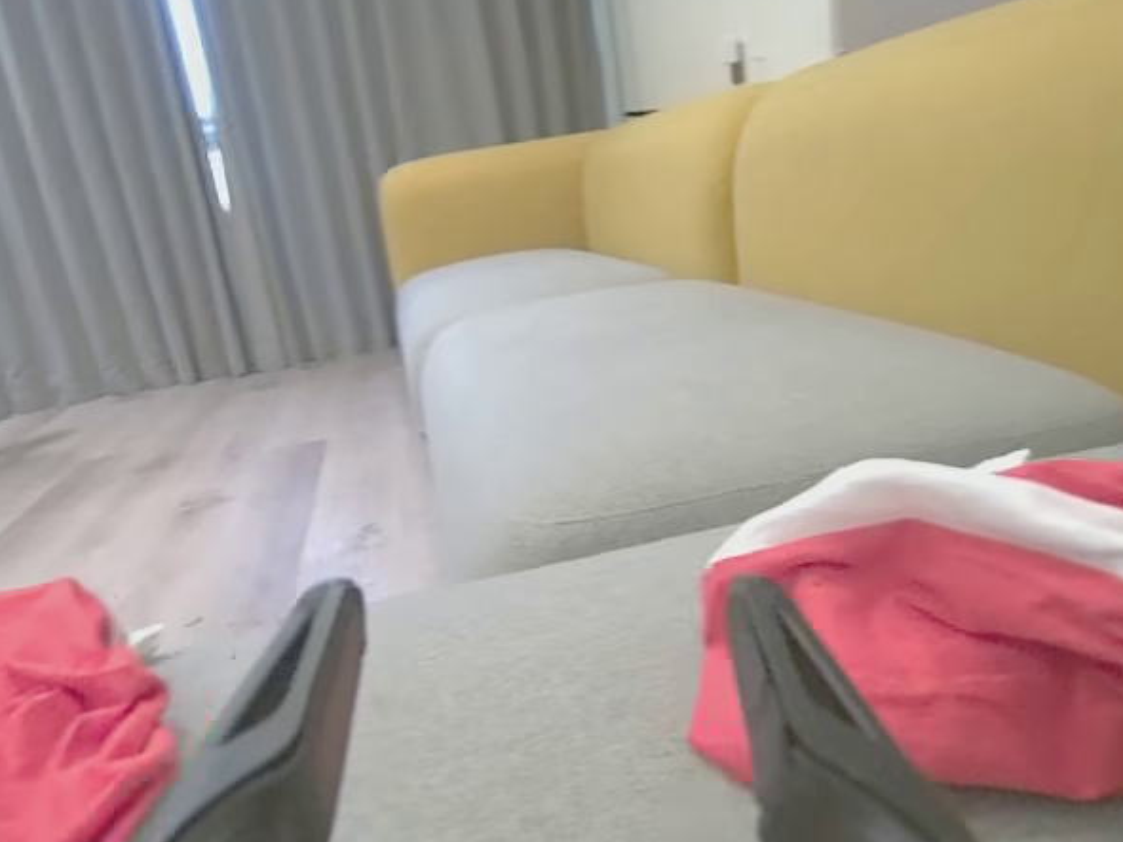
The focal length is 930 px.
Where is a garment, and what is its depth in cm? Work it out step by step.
Location: (1076, 612)
Edges: (1108, 795), (1110, 463)
Size in pixels = sqrt((1110 - 1108)^2 + (795 - 463)^2) = 332 px
Physical size ≈ 8.9 cm
Depth = focal length * physical size / size in pixels = 930 * 8.9 / 332 = 24.9 cm
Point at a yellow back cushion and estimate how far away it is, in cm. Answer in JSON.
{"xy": [662, 162], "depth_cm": 200.6}
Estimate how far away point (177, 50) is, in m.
3.294
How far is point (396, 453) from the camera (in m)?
2.239
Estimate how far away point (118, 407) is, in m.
3.303
